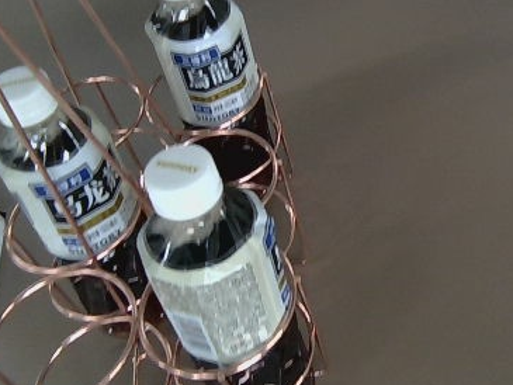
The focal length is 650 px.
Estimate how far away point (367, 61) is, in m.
0.622
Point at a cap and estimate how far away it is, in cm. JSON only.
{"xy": [182, 179], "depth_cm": 28.3}
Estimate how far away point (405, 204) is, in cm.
50.8
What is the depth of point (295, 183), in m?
0.547
